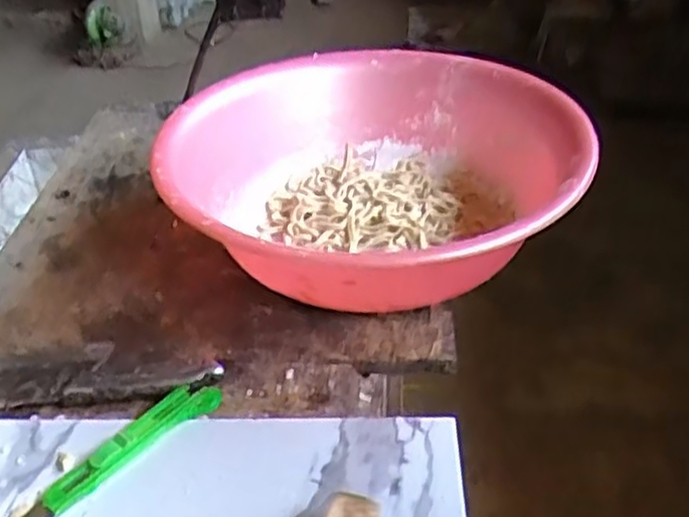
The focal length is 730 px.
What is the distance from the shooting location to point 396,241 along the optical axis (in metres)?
0.70

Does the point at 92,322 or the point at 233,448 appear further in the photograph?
the point at 92,322

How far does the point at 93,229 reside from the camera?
793 millimetres

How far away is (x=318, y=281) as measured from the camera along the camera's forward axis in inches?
23.37

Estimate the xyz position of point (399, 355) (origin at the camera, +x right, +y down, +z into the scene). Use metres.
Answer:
(0.047, 0.082, 0.618)

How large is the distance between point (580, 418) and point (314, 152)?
1.05 m

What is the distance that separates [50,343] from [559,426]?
3.907 ft

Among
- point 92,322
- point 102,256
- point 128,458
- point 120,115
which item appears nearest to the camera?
point 128,458

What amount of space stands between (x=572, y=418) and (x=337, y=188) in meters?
1.04

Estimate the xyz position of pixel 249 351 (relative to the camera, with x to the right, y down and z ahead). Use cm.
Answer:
(-8.1, 8.0, 62.6)

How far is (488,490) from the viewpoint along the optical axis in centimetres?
137.2

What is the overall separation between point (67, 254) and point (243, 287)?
0.21m

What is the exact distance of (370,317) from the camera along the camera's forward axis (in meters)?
0.65

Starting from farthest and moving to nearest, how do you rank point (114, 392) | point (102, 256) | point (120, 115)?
point (120, 115)
point (102, 256)
point (114, 392)

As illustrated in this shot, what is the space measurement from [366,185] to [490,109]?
0.16 m

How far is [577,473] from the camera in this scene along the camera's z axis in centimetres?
135.5

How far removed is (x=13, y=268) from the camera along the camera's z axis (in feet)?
2.45

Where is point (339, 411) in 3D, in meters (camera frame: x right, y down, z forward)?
(-0.004, 0.120, 0.570)

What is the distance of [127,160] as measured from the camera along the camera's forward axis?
914 millimetres

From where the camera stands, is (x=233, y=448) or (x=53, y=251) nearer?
(x=233, y=448)

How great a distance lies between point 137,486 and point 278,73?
1.614ft

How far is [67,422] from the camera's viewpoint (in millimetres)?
558

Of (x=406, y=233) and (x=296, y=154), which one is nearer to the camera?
(x=406, y=233)
